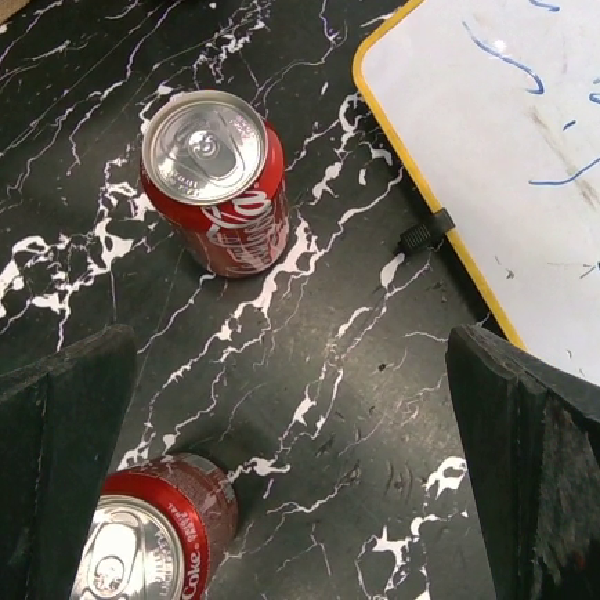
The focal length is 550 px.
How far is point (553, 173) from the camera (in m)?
0.290
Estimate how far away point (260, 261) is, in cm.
30.8
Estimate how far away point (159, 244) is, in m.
0.340
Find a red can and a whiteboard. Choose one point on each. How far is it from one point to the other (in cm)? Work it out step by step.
Red can: pixel (212, 167), depth ≈ 23.0 cm
Whiteboard: pixel (564, 91), depth ≈ 28.4 cm
Offset across the image ≈ 18.2 cm
Depth offset = 28.4 − 23.0 = 5.4 cm
Total distance = √(offset across the image² + depth offset²) = √(18.2² + 5.4²) = 19.0 cm
